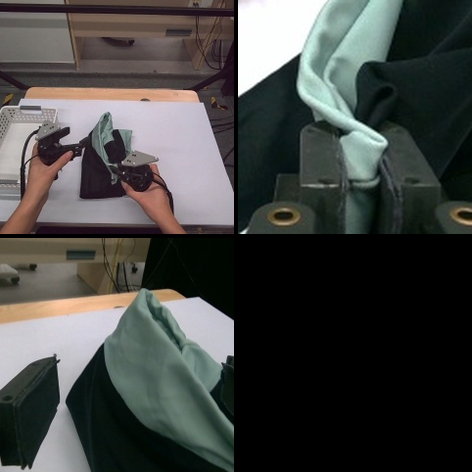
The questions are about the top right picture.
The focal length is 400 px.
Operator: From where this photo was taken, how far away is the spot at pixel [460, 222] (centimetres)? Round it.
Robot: 7 cm
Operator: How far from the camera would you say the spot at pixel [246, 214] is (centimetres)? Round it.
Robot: 19 cm
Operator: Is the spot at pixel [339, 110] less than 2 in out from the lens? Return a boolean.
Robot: False
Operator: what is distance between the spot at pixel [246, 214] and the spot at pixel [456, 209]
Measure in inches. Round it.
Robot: 5 in
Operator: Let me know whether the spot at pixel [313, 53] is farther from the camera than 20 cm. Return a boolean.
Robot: False
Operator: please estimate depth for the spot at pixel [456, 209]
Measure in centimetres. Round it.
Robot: 7 cm
